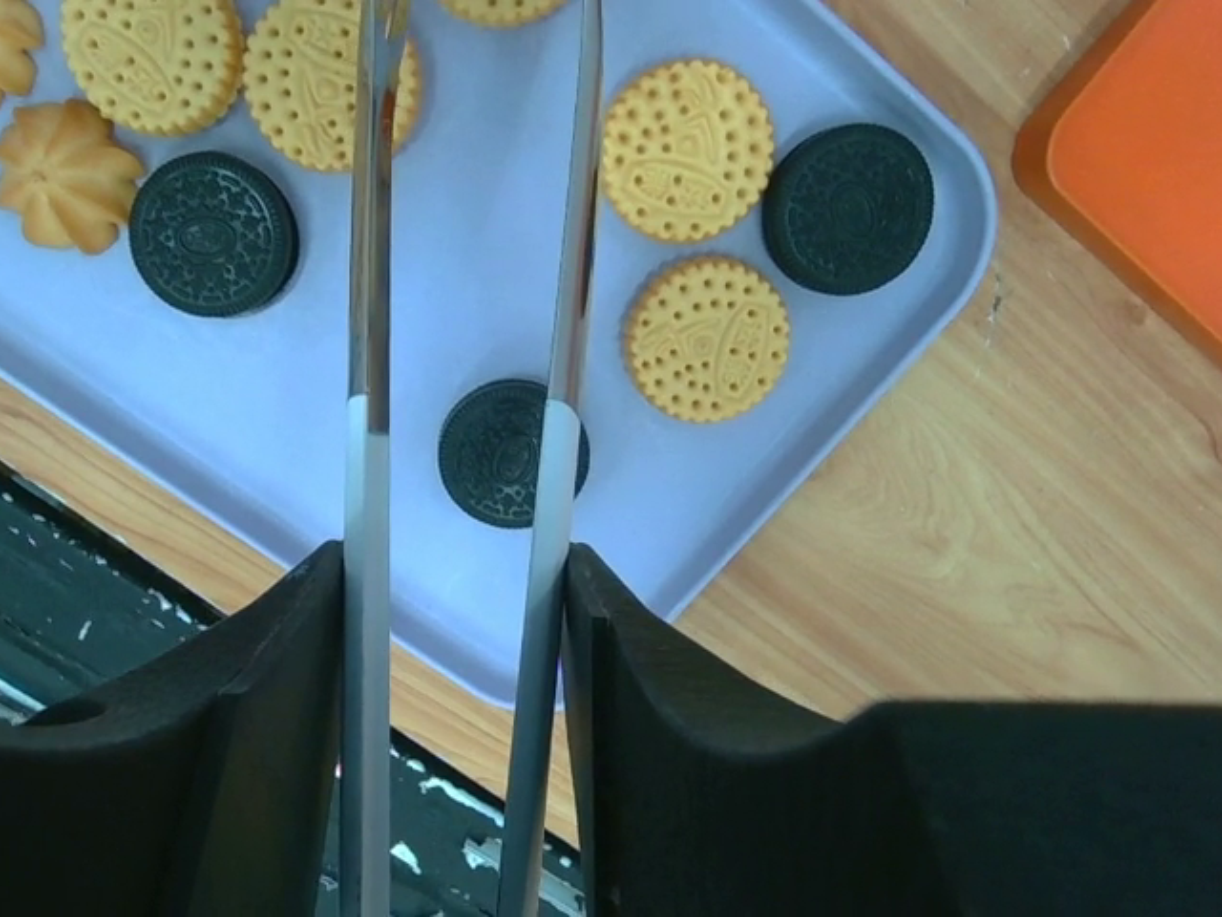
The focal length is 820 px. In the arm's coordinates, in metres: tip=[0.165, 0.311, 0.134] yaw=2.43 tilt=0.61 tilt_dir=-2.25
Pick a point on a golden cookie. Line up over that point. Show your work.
Golden cookie: pixel (686, 123)
Going straight down, the gripper lands at: (481, 431)
Gap right in the picture ≈ 0.055 m
Gap up in the picture ≈ 0.087 m
Picture right, in the arm's axes = (cos(yaw), sin(yaw)) = (cos(2.43), sin(2.43)) = (-0.757, 0.653)
Picture up, in the arm's axes = (-sin(yaw), cos(yaw)) = (-0.653, -0.757)
Move = gap right × picture right + gap up × picture up = 0.055 × (-0.757, 0.653) + 0.087 × (-0.653, -0.757) = (-0.098, -0.030) m
Target = tip + move = (0.165, 0.311) + (-0.098, -0.030) = (0.067, 0.281) m
Length of the move = √((-0.098)² + (-0.030)²) = 0.102 m
Lined up already (within 0.02 m)? 0.102 ≥ 0.02, so no
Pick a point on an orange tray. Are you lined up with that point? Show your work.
Orange tray: pixel (1163, 138)
Going straight down, the gripper lands at: (481, 431)
Gap right in the picture ≈ 0.193 m
Gap up in the picture ≈ 0.084 m
Picture right, in the arm's axes = (cos(yaw), sin(yaw)) = (cos(2.43), sin(2.43)) = (-0.757, 0.653)
Picture up, in the arm's axes = (-sin(yaw), cos(yaw)) = (-0.653, -0.757)
Move = gap right × picture right + gap up × picture up = 0.193 × (-0.757, 0.653) + 0.084 × (-0.653, -0.757) = (-0.201, 0.062) m
Target = tip + move = (0.165, 0.311) + (-0.201, 0.062) = (-0.036, 0.373) m
Length of the move = √((-0.201)² + 0.062²) = 0.210 m
Lined up (within 0.02 m)? 0.210 ≥ 0.02, so no
